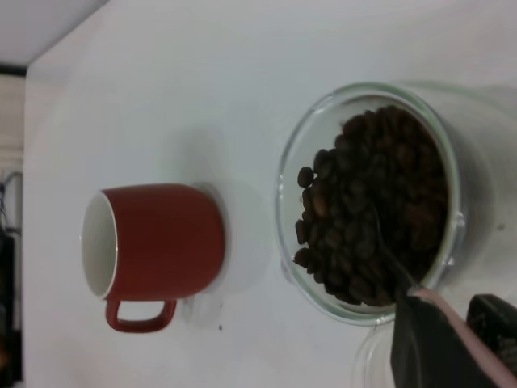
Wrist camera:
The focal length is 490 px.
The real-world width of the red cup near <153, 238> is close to 109 millimetres.
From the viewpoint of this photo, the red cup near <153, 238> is 347 millimetres away.
